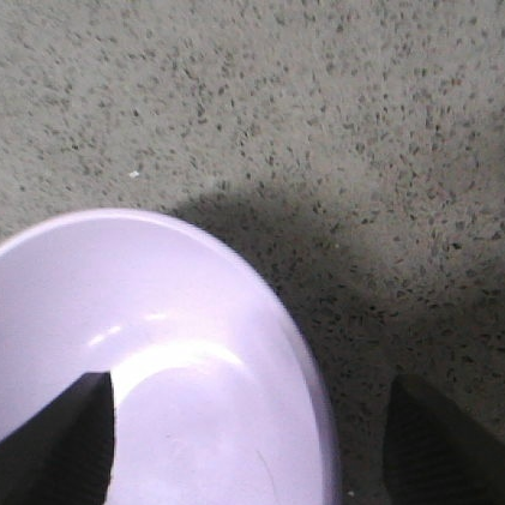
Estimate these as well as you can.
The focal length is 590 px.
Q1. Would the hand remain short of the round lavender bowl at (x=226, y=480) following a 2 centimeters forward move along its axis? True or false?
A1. True

